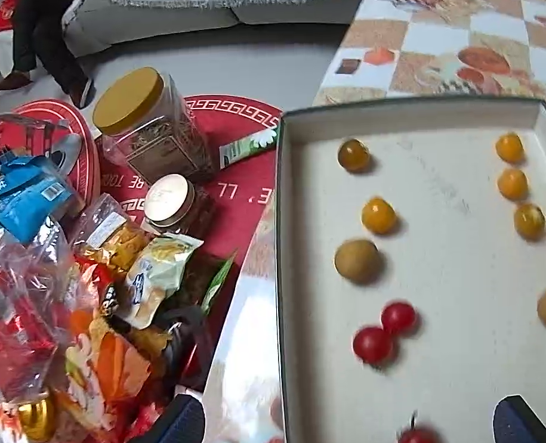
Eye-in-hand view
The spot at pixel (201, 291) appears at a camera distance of forty-four centimetres.
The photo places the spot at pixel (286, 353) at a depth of nineteen centimetres.
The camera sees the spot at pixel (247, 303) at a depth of twenty-five centimetres.
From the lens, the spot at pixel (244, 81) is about one hundred twenty-two centimetres away.
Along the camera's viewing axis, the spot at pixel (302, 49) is one hundred twenty-one centimetres out.
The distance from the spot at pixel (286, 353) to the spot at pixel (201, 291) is twenty-six centimetres.
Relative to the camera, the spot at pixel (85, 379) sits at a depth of thirty-six centimetres.
